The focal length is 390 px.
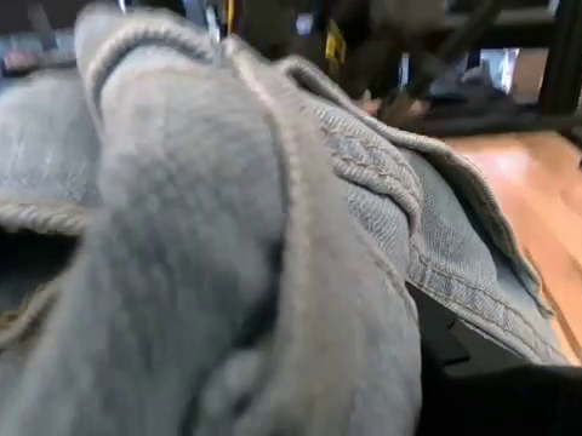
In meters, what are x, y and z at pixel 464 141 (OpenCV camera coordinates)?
(0.235, -0.104, 0.518)

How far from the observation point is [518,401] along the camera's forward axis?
0.035 m

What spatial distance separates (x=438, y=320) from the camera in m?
0.071

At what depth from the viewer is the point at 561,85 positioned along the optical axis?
0.451 m

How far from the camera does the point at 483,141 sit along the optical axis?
51.3 centimetres

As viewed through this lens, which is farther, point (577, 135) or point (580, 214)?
point (577, 135)

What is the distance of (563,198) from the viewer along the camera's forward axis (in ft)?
1.224

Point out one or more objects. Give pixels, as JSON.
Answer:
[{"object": "bunched cloth", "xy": [226, 244]}]

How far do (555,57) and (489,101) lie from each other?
11.9 cm

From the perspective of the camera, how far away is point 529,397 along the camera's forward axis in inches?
1.34

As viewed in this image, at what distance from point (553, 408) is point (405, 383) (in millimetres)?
27

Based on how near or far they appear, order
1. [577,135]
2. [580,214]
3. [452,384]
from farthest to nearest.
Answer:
[577,135] → [580,214] → [452,384]

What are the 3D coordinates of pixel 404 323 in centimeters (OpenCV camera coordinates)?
(1.9, 1.8, 6.4)

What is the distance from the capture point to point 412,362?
62 mm

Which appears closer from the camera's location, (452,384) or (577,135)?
(452,384)

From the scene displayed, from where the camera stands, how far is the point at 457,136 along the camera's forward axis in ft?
1.689

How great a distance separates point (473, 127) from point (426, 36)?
9.61 inches

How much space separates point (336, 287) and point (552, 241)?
0.337 m
